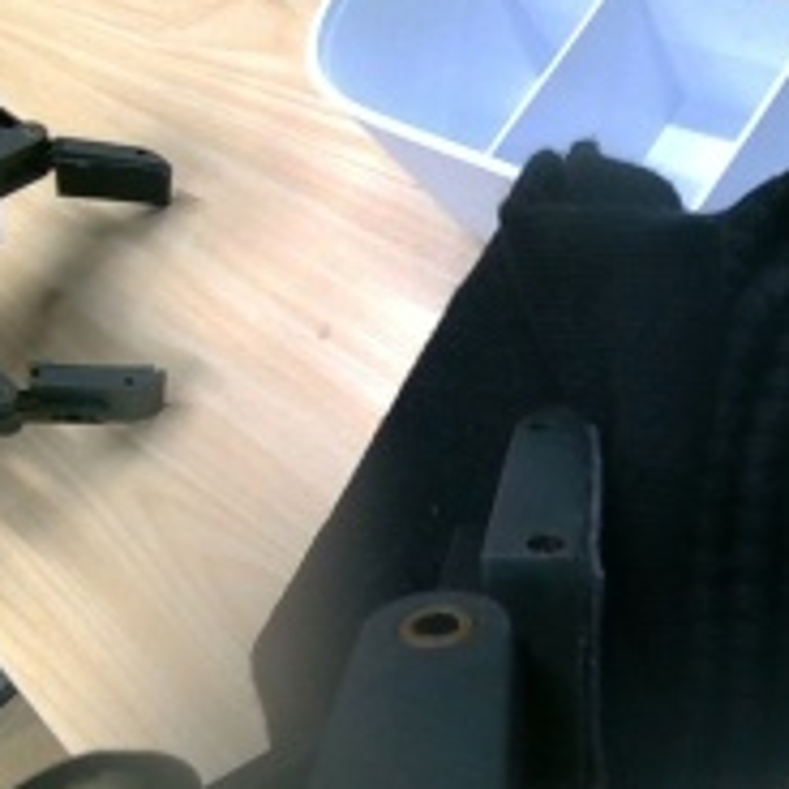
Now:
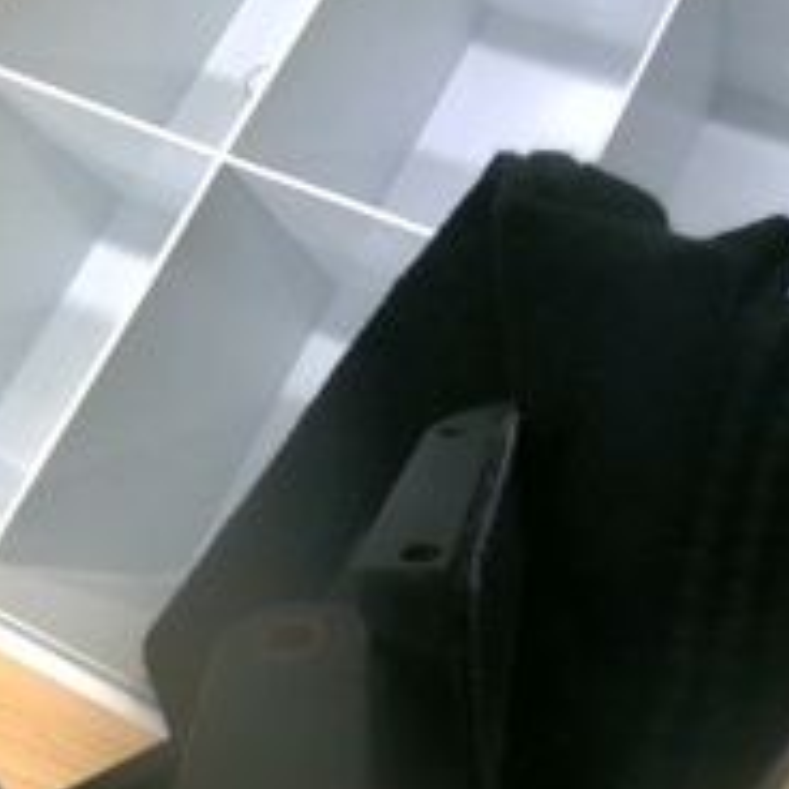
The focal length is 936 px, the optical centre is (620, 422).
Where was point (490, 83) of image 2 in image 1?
out of view
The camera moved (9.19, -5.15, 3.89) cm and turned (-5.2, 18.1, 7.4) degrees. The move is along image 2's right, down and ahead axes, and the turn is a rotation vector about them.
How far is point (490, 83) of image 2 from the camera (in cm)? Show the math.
In image 1: out of view, so can't triangulate
Depth ≈ 22.2 cm
